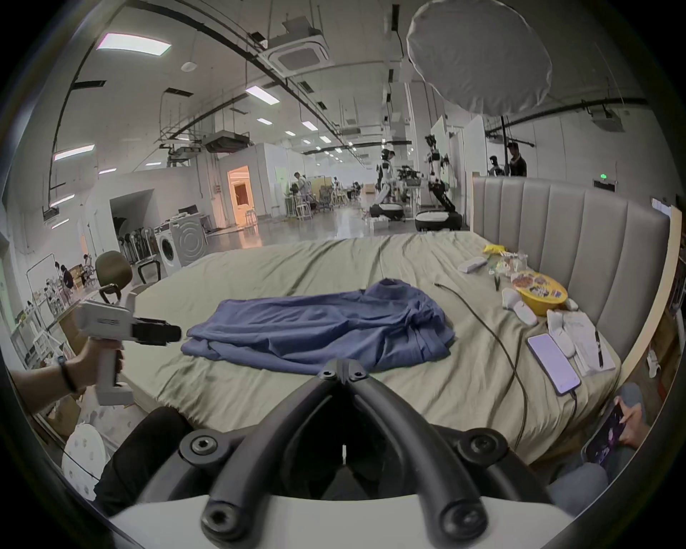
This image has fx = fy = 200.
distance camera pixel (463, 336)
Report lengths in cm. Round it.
approximately 37 centimetres
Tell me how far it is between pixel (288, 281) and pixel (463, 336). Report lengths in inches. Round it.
approximately 23 inches
